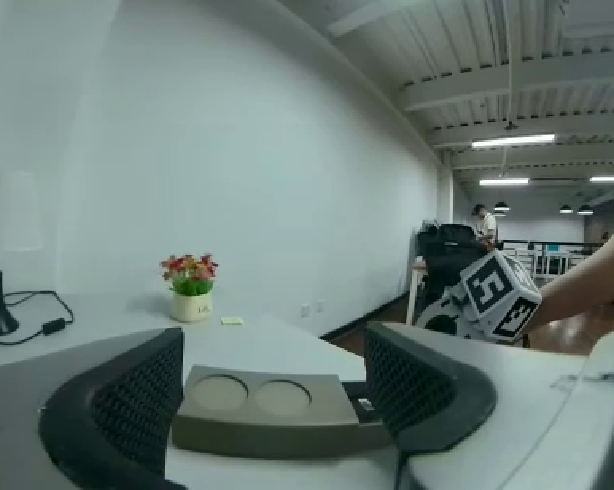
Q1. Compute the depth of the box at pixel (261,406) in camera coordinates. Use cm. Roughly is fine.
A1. 31

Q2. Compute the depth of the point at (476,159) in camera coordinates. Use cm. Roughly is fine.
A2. 383

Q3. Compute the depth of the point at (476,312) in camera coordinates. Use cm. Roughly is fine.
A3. 27

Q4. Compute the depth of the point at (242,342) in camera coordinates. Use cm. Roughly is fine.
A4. 60

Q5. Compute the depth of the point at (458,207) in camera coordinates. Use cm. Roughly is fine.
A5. 448

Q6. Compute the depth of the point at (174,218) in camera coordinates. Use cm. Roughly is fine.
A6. 102

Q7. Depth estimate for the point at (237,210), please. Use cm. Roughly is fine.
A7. 127

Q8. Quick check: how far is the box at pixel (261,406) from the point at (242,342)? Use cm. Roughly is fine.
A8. 31

